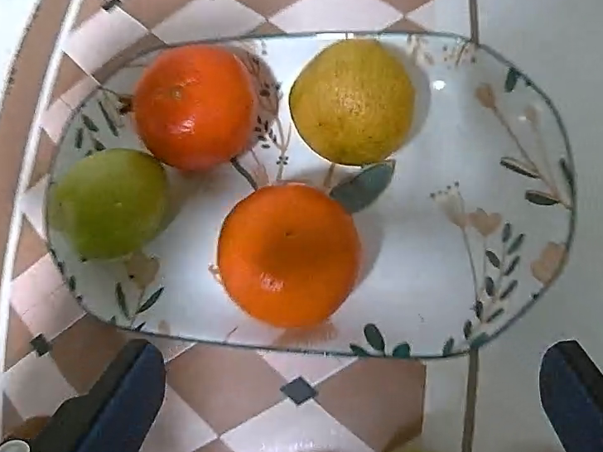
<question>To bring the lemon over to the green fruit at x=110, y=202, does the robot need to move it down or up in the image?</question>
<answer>down</answer>
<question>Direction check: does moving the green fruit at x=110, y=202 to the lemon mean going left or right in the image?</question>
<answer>right</answer>
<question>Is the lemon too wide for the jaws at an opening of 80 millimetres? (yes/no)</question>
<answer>No</answer>
